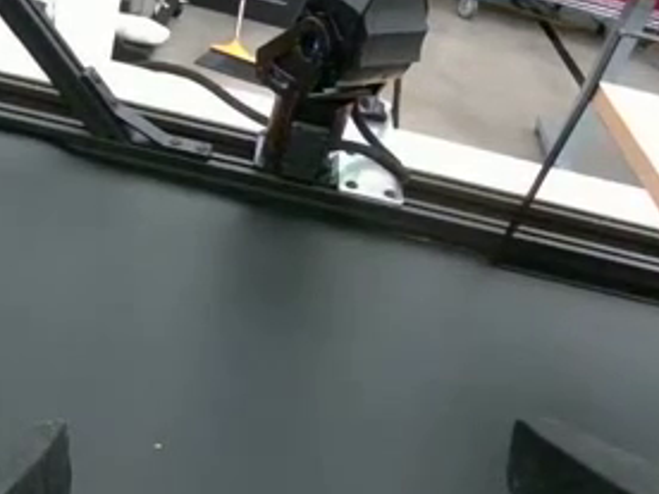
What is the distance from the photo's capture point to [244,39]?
3122 millimetres

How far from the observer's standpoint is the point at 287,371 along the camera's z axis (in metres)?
0.436

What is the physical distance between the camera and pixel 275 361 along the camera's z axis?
1.445 feet

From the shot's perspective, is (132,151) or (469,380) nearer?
(469,380)

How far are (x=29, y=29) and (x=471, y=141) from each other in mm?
2454

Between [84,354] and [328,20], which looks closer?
[84,354]

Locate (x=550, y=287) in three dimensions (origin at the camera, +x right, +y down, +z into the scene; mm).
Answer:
(158, 31, 594)

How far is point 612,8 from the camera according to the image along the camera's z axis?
3.929m

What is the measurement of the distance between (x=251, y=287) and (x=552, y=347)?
0.204 metres

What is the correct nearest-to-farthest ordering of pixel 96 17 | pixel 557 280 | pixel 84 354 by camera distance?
pixel 84 354 → pixel 557 280 → pixel 96 17

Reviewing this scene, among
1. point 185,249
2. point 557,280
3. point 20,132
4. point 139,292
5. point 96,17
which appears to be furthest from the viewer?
point 96,17

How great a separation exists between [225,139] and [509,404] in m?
0.290

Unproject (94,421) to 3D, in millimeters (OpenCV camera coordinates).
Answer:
(-116, 86, 365)

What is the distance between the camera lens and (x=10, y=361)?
0.379m

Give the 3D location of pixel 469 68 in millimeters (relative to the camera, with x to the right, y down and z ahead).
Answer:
(576, -755, 3497)

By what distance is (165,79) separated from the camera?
0.678 meters

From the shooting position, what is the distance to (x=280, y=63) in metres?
0.550

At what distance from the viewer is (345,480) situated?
38.4cm

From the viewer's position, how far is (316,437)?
1.320 ft

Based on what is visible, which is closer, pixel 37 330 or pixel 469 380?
pixel 37 330

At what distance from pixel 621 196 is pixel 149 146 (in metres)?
0.421

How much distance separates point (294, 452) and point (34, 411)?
13.3 centimetres

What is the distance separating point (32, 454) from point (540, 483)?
0.063m
